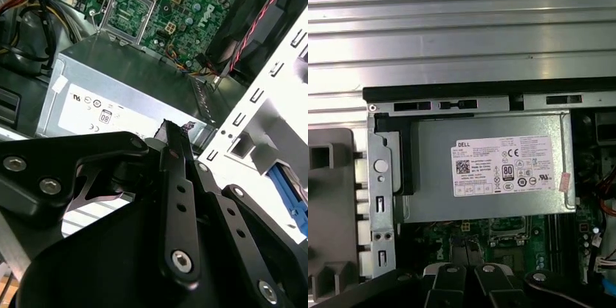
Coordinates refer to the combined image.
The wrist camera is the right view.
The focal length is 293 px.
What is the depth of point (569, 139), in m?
0.22
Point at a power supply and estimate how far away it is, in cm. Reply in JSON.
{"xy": [492, 168], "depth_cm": 22.1}
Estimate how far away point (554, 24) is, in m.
0.39
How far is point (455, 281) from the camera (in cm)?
10.1
